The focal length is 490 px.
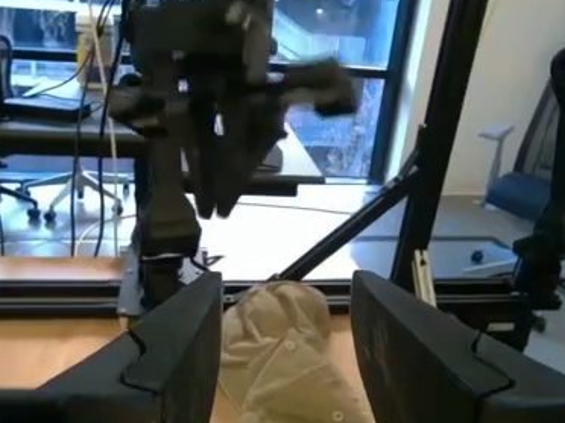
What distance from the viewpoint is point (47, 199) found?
281.9cm

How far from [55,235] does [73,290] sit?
1.969 metres

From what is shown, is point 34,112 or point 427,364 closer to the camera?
point 427,364

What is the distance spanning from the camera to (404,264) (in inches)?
29.36

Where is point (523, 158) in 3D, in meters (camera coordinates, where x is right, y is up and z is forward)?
(1.235, 0.275, 2.622)

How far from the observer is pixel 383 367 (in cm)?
8.9

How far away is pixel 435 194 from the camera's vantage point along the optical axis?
0.706 meters

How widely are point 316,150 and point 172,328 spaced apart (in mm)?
3831

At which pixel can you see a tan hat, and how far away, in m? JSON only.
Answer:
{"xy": [280, 370], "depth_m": 0.404}

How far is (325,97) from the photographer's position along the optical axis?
334 mm

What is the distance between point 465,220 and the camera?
136.04 inches

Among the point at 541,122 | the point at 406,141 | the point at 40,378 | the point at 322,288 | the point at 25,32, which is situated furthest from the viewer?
the point at 406,141

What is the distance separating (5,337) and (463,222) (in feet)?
10.569

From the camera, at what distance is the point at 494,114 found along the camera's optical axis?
3.691 m

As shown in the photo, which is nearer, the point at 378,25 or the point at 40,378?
the point at 40,378

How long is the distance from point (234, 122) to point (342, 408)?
23.9 cm

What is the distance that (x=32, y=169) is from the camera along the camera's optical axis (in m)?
3.071

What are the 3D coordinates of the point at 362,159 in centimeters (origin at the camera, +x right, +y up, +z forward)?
(62.1, 41.0, 395.4)
